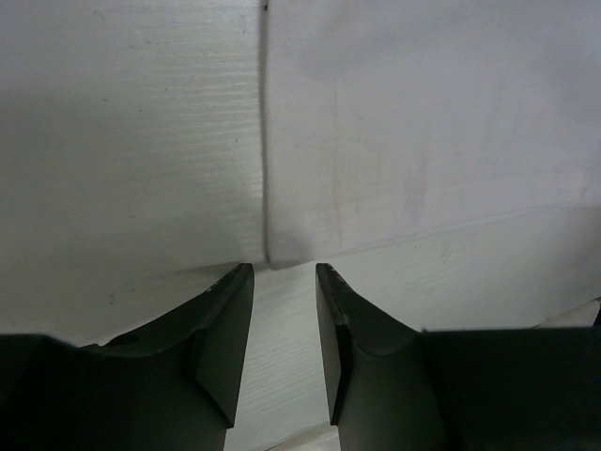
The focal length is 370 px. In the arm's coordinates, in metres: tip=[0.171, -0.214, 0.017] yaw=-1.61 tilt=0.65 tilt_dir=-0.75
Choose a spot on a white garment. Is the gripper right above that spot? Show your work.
White garment: pixel (424, 116)
Spot straight below the gripper: (272, 260)
Error right in the picture ≈ 0.074 m
Error up in the picture ≈ 0.057 m
Picture right, in the arm's axes = (cos(yaw), sin(yaw)) = (cos(-1.61), sin(-1.61)) = (-0.039, -0.999)
Picture up, in the arm's axes = (-sin(yaw), cos(yaw)) = (0.999, -0.039)
Move = error right × picture right + error up × picture up = 0.074 × (-0.039, -0.999) + 0.057 × (0.999, -0.039) = (0.054, -0.076) m
Target = tip + move = (0.171, -0.214) + (0.054, -0.076) = (0.225, -0.290) m
Distance to move = √(0.054² + (-0.076)²) = 0.093 m
Lined up (within 0.02 m)? 0.093 ≥ 0.02, so no
